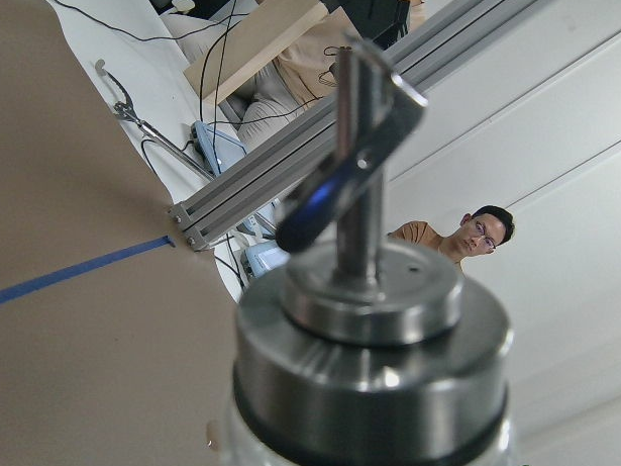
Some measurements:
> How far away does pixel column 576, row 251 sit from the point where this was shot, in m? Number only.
2.267
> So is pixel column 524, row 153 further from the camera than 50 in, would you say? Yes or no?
Yes.
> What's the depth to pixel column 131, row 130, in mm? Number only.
823
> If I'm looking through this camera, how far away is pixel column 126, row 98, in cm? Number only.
86.7
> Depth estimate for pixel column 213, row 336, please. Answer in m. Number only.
0.544
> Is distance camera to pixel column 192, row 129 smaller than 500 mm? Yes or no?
No.
